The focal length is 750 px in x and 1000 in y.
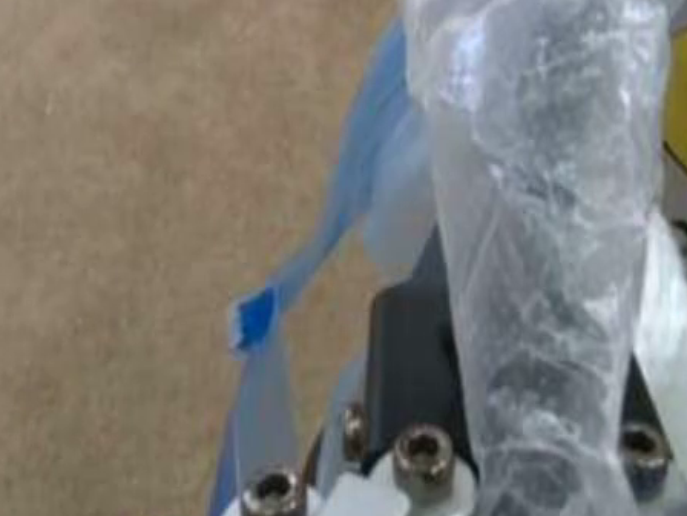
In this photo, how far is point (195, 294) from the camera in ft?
1.750

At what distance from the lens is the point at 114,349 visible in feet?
1.668

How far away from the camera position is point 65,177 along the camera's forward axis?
0.577 metres

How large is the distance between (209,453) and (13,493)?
114mm

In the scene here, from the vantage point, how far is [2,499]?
45.6cm

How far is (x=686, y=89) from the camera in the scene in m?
0.199

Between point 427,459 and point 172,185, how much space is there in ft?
1.659

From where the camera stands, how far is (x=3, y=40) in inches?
25.30

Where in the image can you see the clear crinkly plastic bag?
[551, 229]

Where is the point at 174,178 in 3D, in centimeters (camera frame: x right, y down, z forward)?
(-12.6, -4.5, 58.3)

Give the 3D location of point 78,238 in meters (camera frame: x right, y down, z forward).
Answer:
(-0.186, -0.010, 0.551)

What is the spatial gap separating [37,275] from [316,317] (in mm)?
193

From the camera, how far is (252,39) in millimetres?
665

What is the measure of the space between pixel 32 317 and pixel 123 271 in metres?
0.062

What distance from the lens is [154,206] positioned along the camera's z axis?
56.9 centimetres
